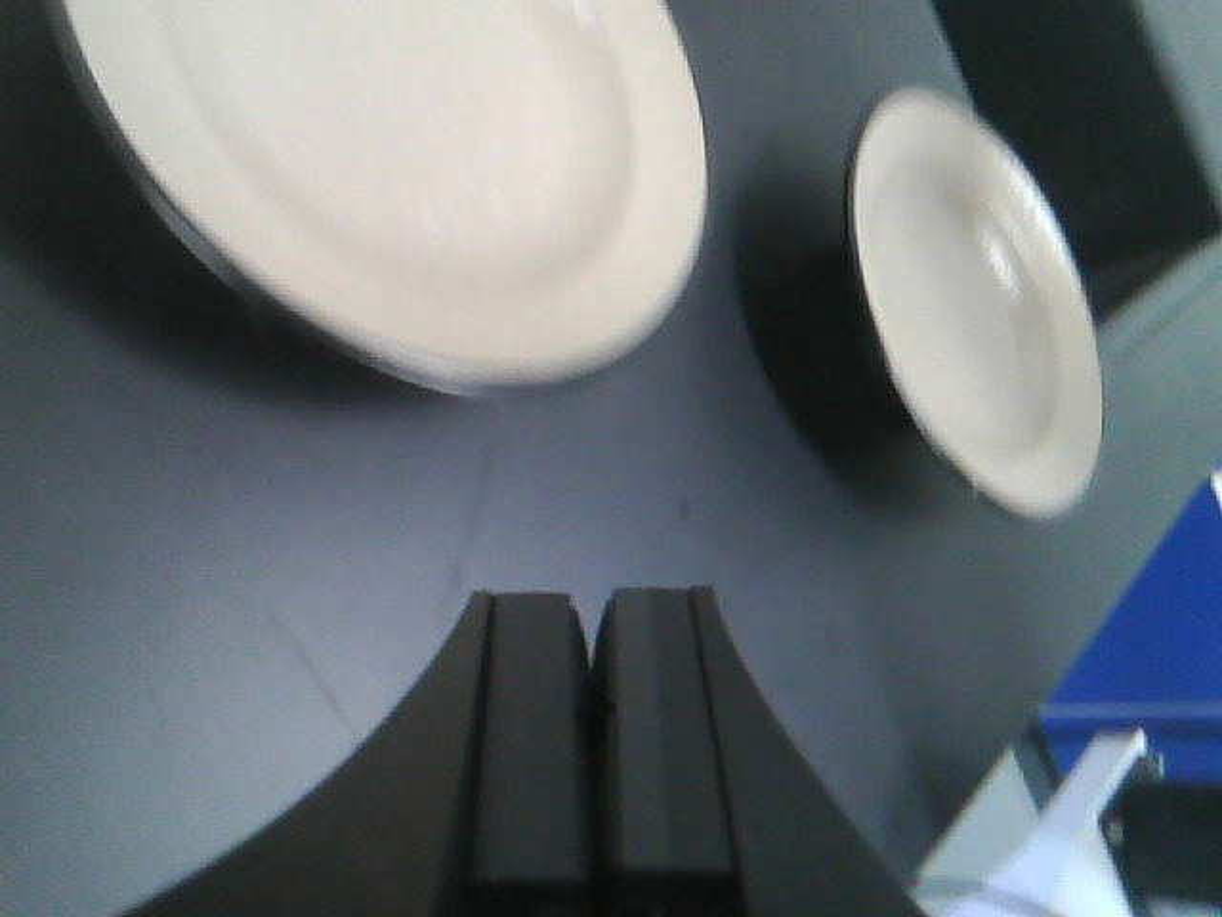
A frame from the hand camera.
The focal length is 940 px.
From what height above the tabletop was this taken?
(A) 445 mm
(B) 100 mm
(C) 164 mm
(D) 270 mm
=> (D)
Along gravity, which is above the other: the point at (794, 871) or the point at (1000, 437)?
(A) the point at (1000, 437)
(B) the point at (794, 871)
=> (B)
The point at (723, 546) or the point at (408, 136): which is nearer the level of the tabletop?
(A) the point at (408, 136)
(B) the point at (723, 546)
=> (B)
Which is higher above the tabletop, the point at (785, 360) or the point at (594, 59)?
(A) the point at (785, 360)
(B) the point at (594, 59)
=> (B)
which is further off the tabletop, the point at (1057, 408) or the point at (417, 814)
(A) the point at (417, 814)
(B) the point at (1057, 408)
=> (A)
